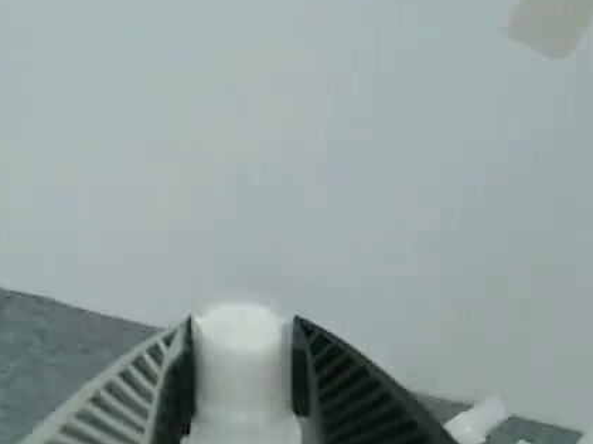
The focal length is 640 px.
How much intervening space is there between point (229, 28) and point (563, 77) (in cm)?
24.5

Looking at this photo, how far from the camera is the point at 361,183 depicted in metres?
0.516

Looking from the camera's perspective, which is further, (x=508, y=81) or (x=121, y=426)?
(x=508, y=81)

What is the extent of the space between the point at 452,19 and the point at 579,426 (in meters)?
0.456

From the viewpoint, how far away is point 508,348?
0.600 metres

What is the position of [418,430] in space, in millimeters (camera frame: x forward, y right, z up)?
(92, 18, -30)

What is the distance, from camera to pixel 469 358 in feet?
2.004

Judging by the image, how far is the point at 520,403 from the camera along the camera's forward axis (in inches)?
25.88

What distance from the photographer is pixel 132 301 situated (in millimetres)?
572

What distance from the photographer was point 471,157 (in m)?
0.503

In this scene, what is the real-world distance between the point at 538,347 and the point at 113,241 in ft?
1.302

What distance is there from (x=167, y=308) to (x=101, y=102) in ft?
0.653

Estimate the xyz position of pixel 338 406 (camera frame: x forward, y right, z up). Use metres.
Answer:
(0.101, 0.007, -0.029)

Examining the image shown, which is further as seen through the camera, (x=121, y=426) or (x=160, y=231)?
(x=160, y=231)

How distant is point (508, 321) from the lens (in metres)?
0.578

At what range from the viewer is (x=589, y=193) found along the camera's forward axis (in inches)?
20.18

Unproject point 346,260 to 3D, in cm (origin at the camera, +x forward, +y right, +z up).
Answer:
(55.2, 4.3, -3.4)

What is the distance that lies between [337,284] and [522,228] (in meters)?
0.162

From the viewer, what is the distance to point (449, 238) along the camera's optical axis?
0.539m

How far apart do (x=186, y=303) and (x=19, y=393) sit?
183 millimetres

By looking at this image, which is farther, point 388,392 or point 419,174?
point 419,174
